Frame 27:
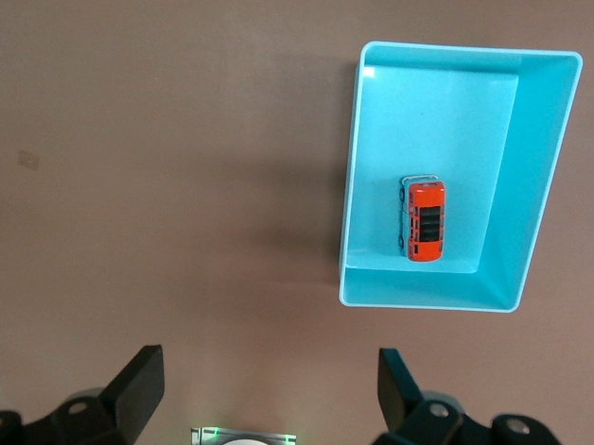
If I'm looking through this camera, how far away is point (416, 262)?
~56.5 centimetres
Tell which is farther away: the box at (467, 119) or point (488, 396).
point (488, 396)
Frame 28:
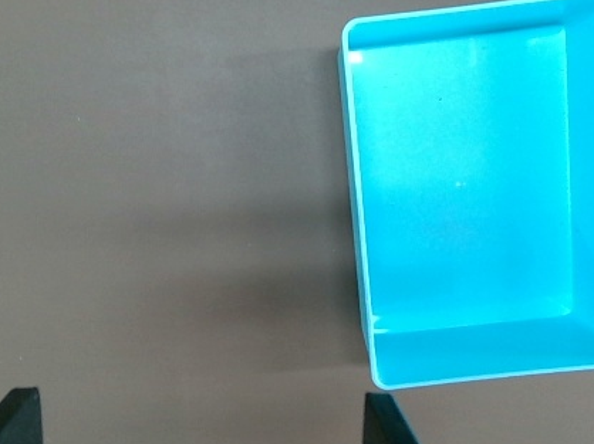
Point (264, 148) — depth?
~55.3 centimetres
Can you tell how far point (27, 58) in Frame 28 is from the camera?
~52.3 centimetres
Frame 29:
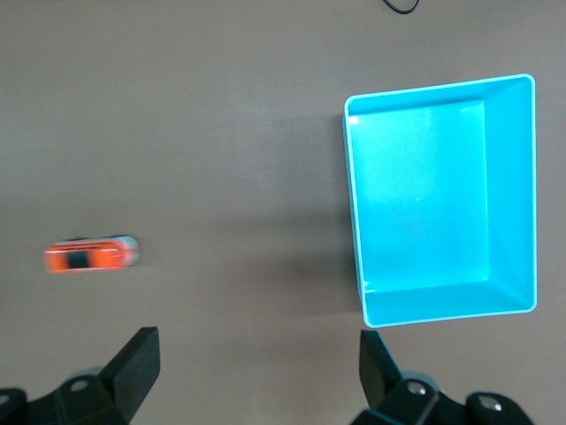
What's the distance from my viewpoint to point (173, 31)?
~53.0 centimetres
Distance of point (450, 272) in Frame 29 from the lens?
~56.5 centimetres
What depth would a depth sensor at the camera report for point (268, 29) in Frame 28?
~53.4 centimetres
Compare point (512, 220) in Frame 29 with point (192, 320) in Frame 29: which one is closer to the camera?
point (512, 220) in Frame 29
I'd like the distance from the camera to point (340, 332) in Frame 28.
~58.9 centimetres
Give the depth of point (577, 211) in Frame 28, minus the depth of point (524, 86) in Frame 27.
9.2 centimetres
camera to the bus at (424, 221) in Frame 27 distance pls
~48.9 centimetres
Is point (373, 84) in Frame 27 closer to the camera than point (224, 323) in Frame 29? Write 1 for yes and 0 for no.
1
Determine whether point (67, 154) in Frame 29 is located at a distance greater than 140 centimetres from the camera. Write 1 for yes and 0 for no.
0
